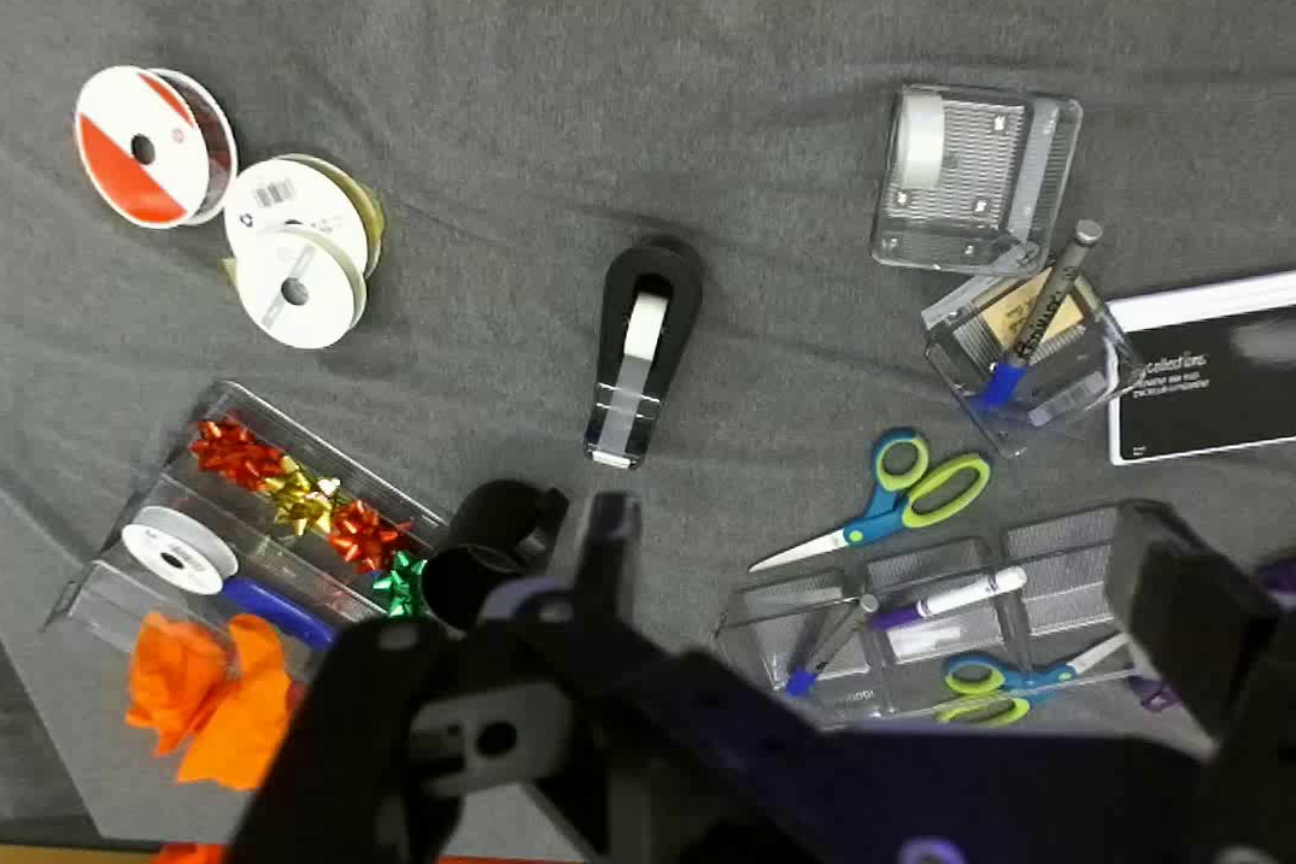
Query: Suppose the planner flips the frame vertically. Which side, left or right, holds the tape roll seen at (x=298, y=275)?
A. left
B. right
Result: A
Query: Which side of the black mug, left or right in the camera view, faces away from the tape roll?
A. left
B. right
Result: B
